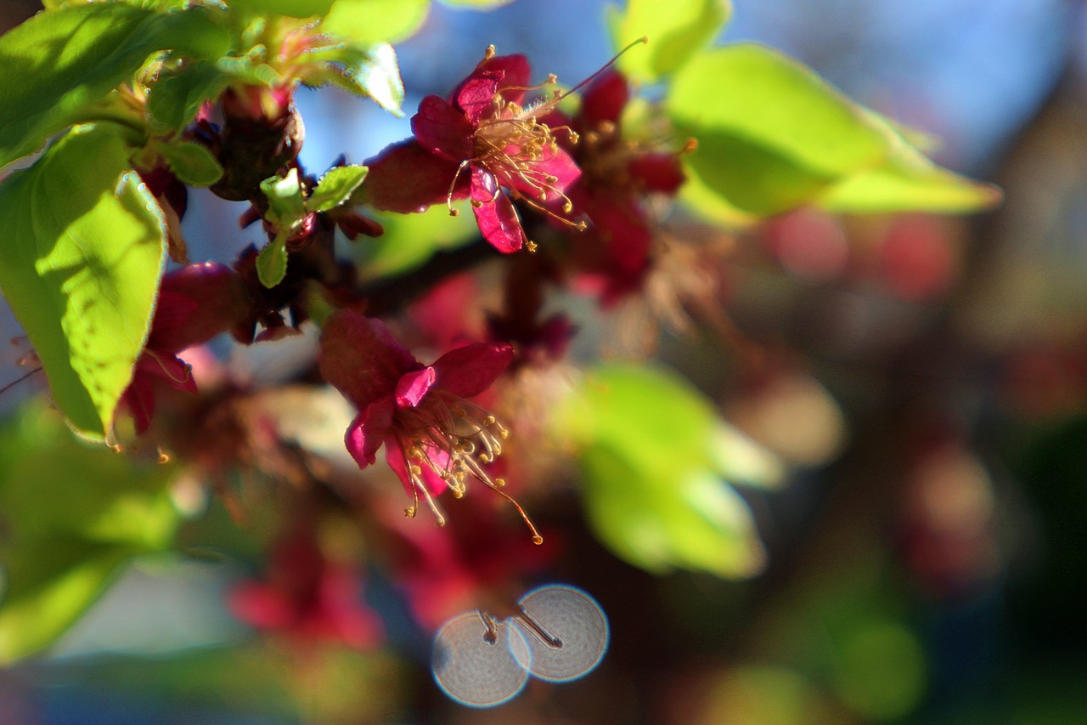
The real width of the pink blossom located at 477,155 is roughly 1.4 centimeters.
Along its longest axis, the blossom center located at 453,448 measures 1.5 centimeters.
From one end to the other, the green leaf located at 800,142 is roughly 2.7 centimeters.
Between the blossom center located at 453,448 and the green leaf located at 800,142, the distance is 3.6 centimeters.
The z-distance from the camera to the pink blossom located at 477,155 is 9.6 centimeters.
